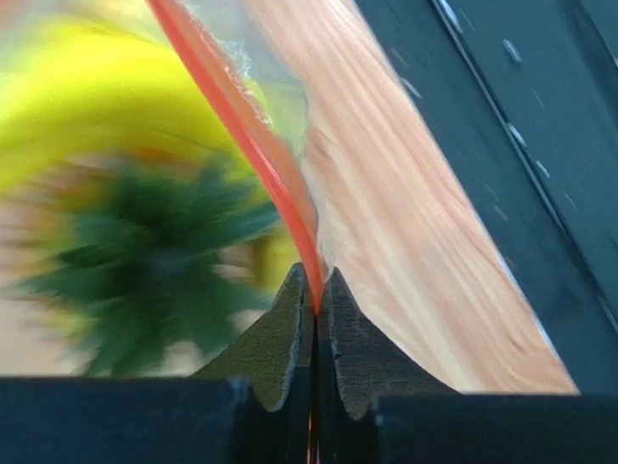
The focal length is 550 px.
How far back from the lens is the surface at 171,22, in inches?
Roughly 12.8 in from the viewpoint.

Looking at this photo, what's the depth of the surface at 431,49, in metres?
About 0.314 m.

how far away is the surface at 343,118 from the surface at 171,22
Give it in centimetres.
About 11.8 cm apart.

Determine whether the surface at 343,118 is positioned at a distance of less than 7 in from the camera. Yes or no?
no

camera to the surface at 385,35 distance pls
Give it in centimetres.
Somewhere near 31.6 cm.

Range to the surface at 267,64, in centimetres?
I'd say 32.3 cm.

